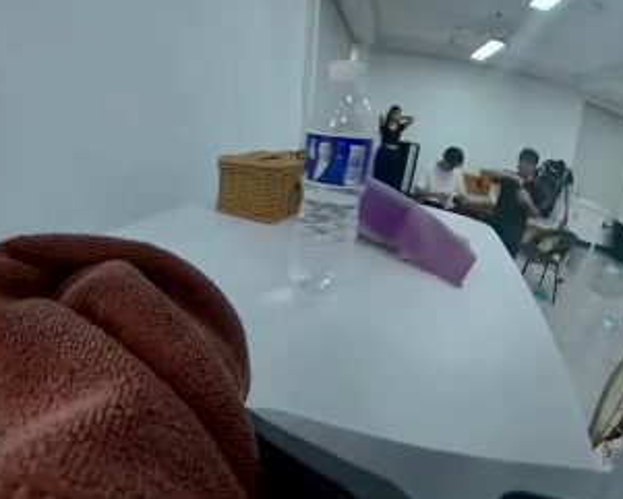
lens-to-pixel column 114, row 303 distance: 68 millimeters
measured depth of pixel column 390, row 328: 306 millimeters
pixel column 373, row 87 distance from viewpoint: 3716 millimeters
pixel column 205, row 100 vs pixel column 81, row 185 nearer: pixel column 81, row 185
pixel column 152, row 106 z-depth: 572 millimeters
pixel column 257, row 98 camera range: 1074 millimeters
